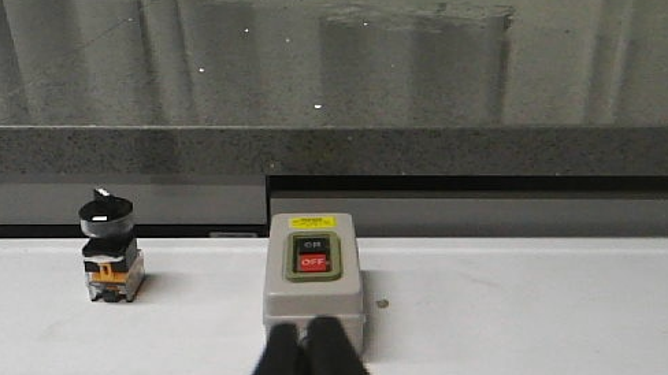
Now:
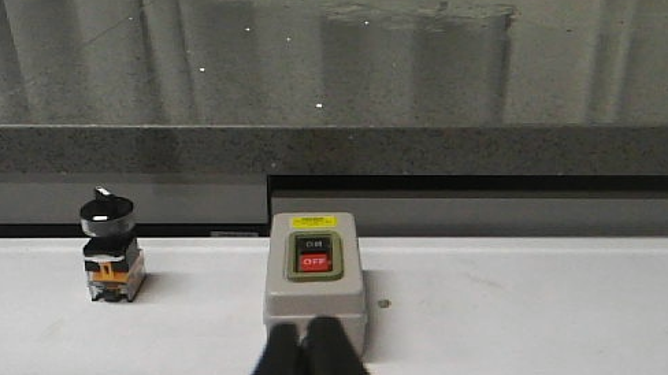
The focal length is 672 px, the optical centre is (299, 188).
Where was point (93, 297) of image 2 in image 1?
[93, 298]
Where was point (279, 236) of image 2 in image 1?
[278, 236]
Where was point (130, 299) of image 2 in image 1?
[130, 299]
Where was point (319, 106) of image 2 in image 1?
[318, 106]
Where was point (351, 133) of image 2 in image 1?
[349, 134]
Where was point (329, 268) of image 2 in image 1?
[327, 269]
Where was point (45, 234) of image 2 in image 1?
[45, 235]
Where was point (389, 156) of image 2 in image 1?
[388, 157]
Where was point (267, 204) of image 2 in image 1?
[266, 205]
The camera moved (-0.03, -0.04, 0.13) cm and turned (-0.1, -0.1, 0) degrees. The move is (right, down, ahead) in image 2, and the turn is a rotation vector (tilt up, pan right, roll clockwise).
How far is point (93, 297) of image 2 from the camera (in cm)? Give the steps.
In image 1: (93, 298)
Lens distortion: small
Corrected for the turn = (93, 298) rotated by (0.1, 0.1, 0) degrees = (94, 297)
Disparity in x = 94 - 93 = 1 px, too small to triangulate
Depth by eye ≈ 45.7 cm
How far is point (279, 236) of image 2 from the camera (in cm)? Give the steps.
In image 1: (278, 236)
Lens distortion: small
Corrected for the turn = (278, 236) rotated by (0.1, 0.1, 0) degrees = (279, 235)
Disparity in y = 235 - 236 = -1 px, too small to triangulate
Depth by eye ≈ 43.8 cm
